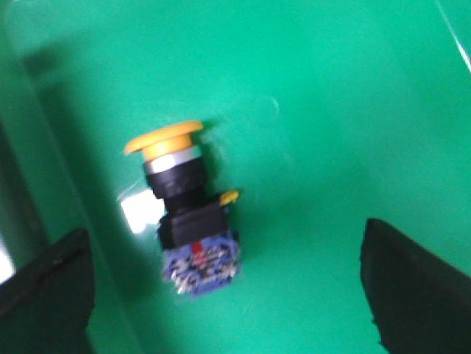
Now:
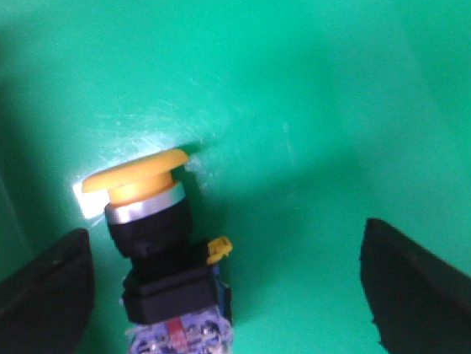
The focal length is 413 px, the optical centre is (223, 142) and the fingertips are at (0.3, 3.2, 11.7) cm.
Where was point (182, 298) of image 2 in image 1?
[202, 226]
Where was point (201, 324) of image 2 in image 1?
[216, 245]
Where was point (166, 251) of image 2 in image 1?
[188, 192]
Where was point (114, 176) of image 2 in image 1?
[147, 137]
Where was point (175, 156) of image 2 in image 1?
[193, 124]
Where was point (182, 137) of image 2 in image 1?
[200, 117]
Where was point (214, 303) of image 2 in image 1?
[225, 230]
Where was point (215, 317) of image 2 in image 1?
[227, 240]
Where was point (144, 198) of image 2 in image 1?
[170, 154]
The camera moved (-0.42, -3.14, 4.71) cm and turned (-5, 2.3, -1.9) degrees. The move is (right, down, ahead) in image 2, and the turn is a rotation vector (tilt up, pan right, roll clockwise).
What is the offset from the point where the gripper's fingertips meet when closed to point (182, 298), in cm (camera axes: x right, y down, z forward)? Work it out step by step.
Match in image 1: (202, 226)
Lens distortion: small
Corrected for the turn = (202, 226) rotated by (5, -2.3, 1.9) degrees = (184, 188)
Disparity in y = 188 - 298 = -110 px
Pixels from centre = 188 - 142 = 46 px
Depth = (focal length × move down - pixels from centre × move ahead) / disparity = (413 × (-3.14) - 46 × 4.71) / (-110) = (-1296.82 - 216.66) / (-110) = -1513.48 / (-110) = 13.8 cm
Right of the camera = (x - centre x) × depth / focal length = (182 - 223) × 13.8 / 413 = -1.4 cm
Down from the camera = (y - centre y) × depth / focal length = (298 - 142) × 13.8 / 413 = 5.2 cm
Offset = (right, down, depth) - fingertips = (-1.4, 5.2, 13.8) - (0.3, 3.2, 11.7) = (-1.7, 2.0, 2.1) cm
Between the fingers? no
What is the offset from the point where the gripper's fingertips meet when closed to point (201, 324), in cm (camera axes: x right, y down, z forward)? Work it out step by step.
Match in image 1: (216, 245)
Lens distortion: small
Corrected for the turn = (216, 245) rotated by (5, -2.3, 1.9) degrees = (197, 207)
Disparity in y = 207 - 324 = -117 px
Pixels from centre = 207 - 142 = 65 px
Depth = (focal length × move down - pixels from centre × move ahead) / disparity = (413 × (-3.14) - 65 × 4.71) / (-117) = (-1296.82 - 306.15) / (-117) = -1602.97 / (-117) = 13.7 cm
Right of the camera = (x - centre x) × depth / focal length = (201 - 223) × 13.7 / 413 = -0.7 cm
Down from the camera = (y - centre y) × depth / focal length = (324 - 142) × 13.7 / 413 = 6.0 cm
Offset = (right, down, depth) - fingertips = (-0.7, 6.0, 13.7) - (0.3, 3.2, 11.7) = (-1.0, 2.8, 2.0) cm
Between the fingers? no
